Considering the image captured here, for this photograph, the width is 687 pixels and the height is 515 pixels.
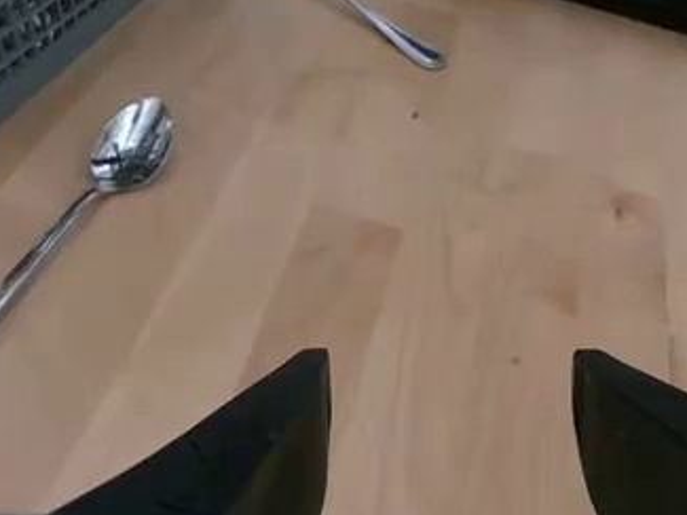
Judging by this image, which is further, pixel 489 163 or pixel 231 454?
pixel 489 163

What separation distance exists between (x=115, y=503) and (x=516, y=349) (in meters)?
0.274

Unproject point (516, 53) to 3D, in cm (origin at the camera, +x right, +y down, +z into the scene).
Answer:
(12.2, -14.3, 47.4)

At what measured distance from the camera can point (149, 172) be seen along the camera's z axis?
34.8 centimetres

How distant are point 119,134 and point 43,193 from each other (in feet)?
0.150

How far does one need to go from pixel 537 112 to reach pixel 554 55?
73 mm

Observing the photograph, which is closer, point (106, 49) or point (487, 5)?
point (106, 49)

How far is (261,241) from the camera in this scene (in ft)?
1.103

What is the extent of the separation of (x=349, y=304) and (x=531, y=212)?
0.410 ft

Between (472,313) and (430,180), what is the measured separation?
0.090 m

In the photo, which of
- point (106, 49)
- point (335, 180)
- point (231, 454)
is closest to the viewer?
point (231, 454)

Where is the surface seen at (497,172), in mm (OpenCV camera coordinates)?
(90, -49, 392)

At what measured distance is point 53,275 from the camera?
310mm

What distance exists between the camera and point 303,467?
0.283ft

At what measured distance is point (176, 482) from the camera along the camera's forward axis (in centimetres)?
6.5

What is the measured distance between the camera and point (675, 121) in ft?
1.475

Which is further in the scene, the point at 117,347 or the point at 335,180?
the point at 335,180

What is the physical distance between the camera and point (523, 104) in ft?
1.433

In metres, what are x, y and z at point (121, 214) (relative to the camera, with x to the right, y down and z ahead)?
(-0.106, -0.021, 0.337)

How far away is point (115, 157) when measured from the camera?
341 mm

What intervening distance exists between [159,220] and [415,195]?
0.133 meters

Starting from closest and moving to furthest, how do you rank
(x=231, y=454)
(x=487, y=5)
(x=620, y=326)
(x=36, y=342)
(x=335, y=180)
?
(x=231, y=454) → (x=36, y=342) → (x=620, y=326) → (x=335, y=180) → (x=487, y=5)

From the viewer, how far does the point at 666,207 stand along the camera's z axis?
39.1 cm
